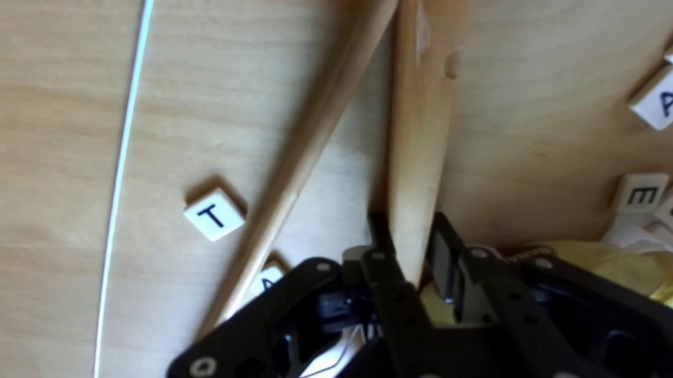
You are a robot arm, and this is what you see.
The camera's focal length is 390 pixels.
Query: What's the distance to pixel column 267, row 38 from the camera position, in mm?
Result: The depth of pixel column 267, row 38 is 129 mm.
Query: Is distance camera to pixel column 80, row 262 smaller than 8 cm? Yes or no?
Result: no
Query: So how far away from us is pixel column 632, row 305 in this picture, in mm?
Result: The camera is separated from pixel column 632, row 305 by 100 mm.
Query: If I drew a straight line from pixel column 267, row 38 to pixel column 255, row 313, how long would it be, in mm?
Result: The distance of pixel column 267, row 38 from pixel column 255, row 313 is about 88 mm.
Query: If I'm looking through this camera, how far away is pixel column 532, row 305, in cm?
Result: Along the camera's viewing axis, pixel column 532, row 305 is 9.4 cm out.
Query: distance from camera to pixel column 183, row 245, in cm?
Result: In this image, the depth of pixel column 183, row 245 is roughly 17.3 cm.
